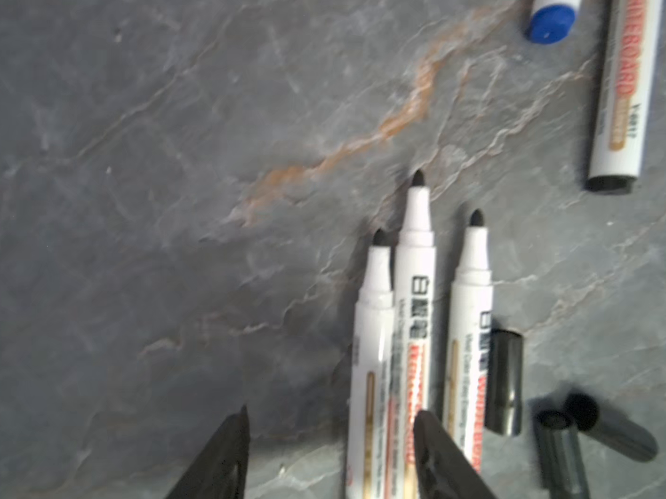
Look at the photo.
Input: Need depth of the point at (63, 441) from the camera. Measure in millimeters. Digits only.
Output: 103
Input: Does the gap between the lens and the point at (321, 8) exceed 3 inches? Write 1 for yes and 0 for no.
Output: 1
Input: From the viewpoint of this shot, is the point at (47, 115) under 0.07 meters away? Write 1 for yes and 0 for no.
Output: 0
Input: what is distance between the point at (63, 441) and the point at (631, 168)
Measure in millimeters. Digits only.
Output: 218
